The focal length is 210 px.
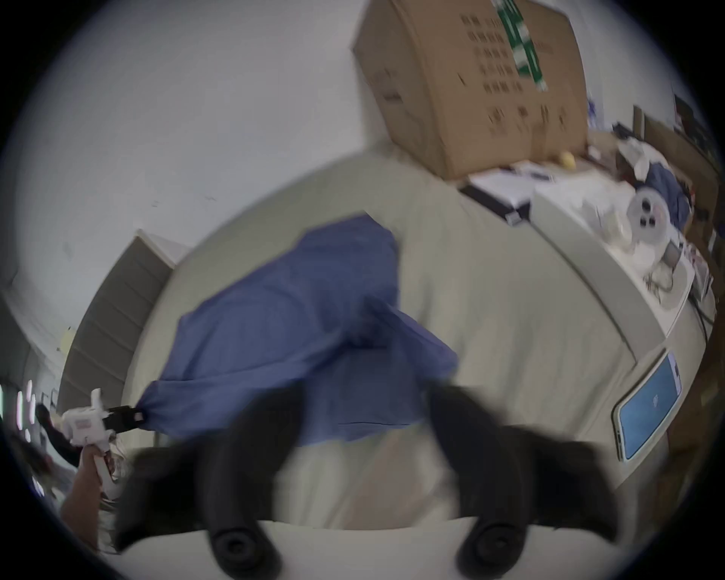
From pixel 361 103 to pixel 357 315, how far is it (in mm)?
934

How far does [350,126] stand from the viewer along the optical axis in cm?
76.8

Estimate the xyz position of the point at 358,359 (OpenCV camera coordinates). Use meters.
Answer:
(-0.005, 0.076, 0.228)

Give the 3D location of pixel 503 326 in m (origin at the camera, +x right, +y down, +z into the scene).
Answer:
(0.158, 0.040, 0.205)

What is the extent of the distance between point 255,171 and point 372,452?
44.01 inches

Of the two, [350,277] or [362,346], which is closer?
[362,346]

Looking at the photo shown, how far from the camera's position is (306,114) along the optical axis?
2.293 ft

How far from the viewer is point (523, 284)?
0.729 feet

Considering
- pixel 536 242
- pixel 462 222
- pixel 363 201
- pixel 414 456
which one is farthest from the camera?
pixel 363 201

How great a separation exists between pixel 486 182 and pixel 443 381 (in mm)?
395

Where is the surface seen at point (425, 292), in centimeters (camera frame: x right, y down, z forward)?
(8.2, 0.3, 27.0)

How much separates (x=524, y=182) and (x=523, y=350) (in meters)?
0.35

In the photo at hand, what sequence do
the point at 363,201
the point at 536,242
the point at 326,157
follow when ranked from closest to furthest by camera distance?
the point at 536,242, the point at 363,201, the point at 326,157

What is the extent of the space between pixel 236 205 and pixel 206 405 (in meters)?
1.01

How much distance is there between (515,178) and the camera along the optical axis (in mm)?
335

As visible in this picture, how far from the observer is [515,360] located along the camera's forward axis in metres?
0.18

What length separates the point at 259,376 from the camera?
0.912 ft

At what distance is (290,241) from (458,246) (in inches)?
14.84

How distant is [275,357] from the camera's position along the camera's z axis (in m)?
0.29

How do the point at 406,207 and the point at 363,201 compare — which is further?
the point at 363,201

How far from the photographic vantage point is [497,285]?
0.24m

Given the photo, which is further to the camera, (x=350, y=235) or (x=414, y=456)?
(x=350, y=235)

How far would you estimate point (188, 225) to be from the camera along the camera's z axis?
94.6 centimetres
